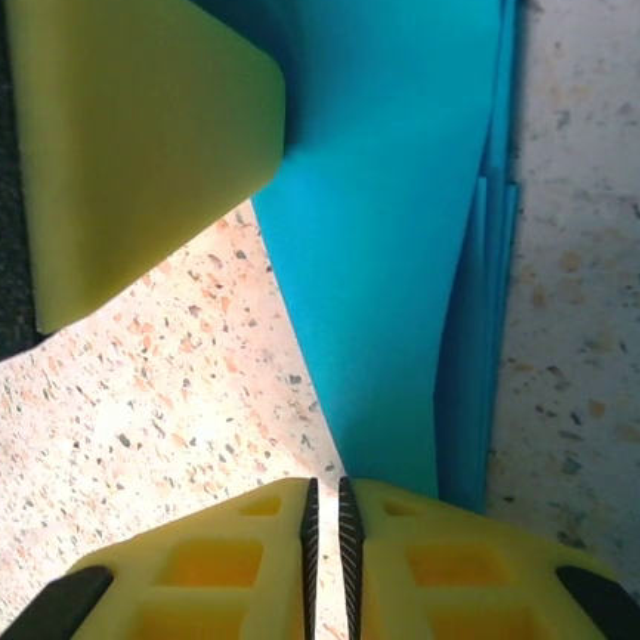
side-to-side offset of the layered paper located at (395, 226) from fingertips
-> Right by 0.8cm.
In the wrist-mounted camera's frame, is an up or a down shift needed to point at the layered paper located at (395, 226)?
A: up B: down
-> A
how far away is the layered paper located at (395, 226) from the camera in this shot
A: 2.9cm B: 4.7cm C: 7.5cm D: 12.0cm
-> C
